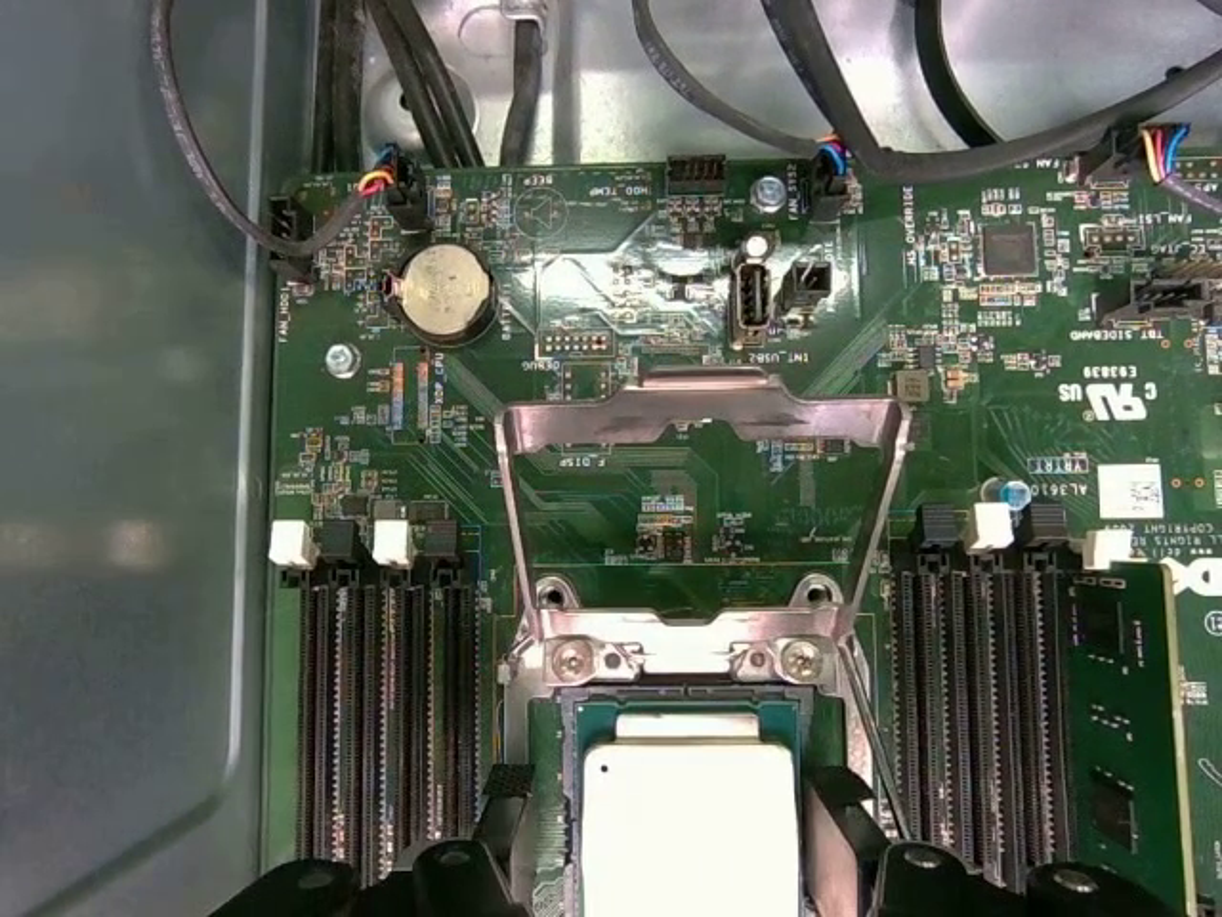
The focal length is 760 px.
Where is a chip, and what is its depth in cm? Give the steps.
Location: (1007, 243)
Edges: (982, 250), (1035, 250)
Span in the image = 1035 - 982 = 53 px
True span ~ 1.1 cm
Distance = focal length * true span / span in the image = 760 * 1.1 / 53 = 15.8 cm
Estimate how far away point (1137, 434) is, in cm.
15.9
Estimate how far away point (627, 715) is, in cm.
15.2
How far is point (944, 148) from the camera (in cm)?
17.9
